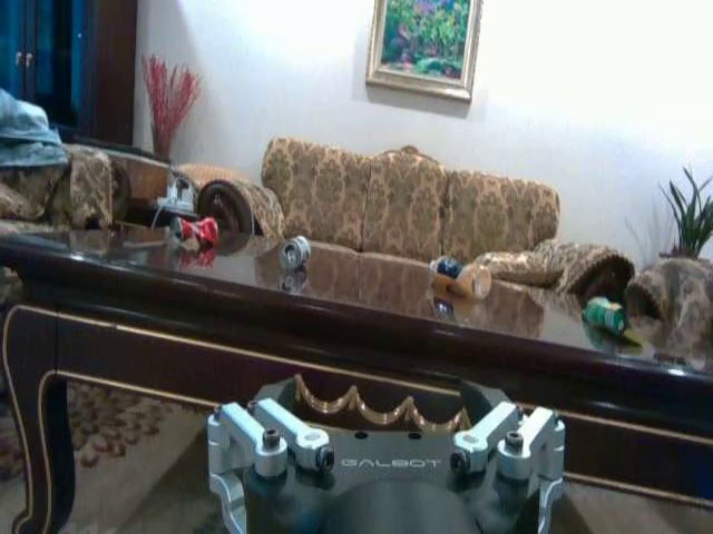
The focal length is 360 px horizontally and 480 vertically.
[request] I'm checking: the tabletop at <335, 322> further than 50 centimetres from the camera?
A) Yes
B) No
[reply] A
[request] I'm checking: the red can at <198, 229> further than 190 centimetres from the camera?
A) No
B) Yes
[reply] A
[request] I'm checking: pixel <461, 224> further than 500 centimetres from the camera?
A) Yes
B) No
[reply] B
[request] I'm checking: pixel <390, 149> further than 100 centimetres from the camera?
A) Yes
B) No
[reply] A
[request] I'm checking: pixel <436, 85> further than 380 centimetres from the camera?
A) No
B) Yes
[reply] A
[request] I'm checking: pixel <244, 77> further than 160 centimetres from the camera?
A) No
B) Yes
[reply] B
